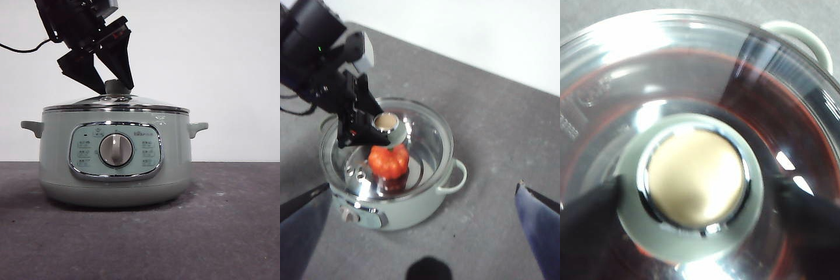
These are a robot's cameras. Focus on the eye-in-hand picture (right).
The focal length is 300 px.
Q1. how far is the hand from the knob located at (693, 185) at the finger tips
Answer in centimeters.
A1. The Euclidean distance from the gripper fingertips to the knob located at (693, 185) is 1.2 centimeters.

